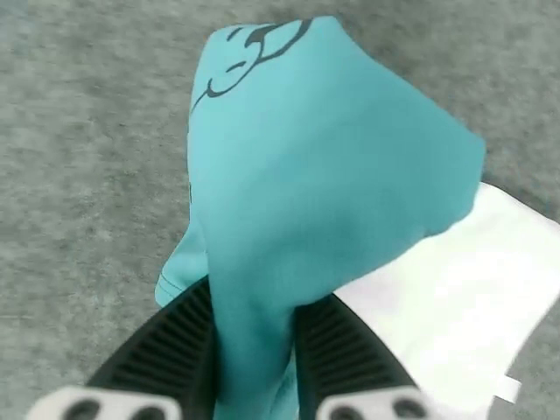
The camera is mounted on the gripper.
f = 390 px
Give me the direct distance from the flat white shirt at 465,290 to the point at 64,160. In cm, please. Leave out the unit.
25.8
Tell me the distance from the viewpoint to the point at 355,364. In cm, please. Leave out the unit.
8.9
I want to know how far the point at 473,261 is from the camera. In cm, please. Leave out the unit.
25.1
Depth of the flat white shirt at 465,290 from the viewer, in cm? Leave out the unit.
25.0
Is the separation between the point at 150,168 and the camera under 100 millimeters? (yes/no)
no
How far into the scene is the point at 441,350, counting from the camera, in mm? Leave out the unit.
246
